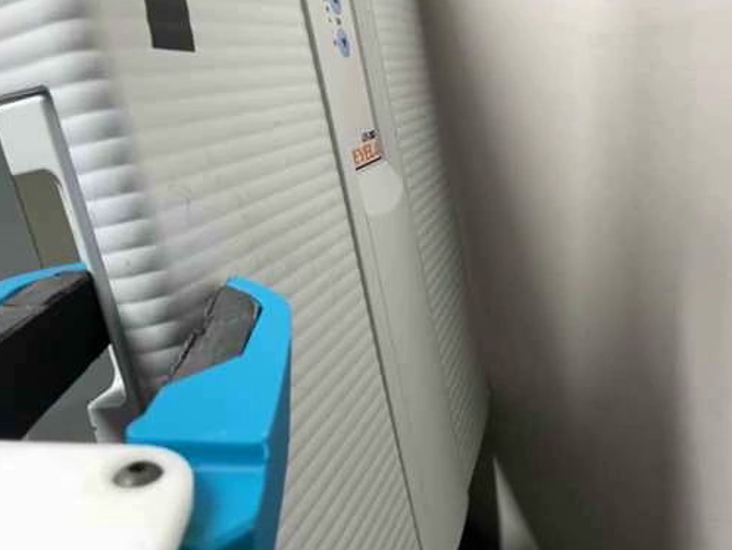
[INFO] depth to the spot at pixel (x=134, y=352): 12.2 cm
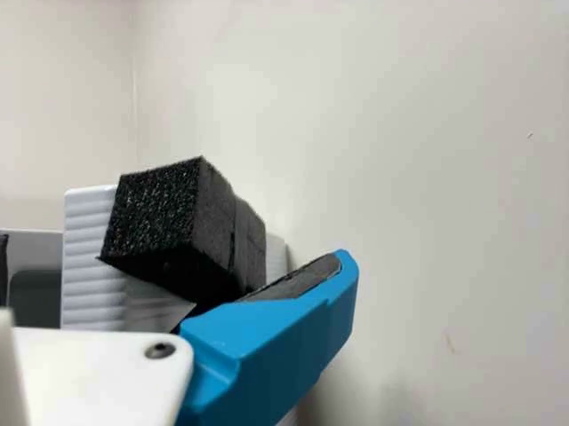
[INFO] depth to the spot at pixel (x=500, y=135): 23.6 cm
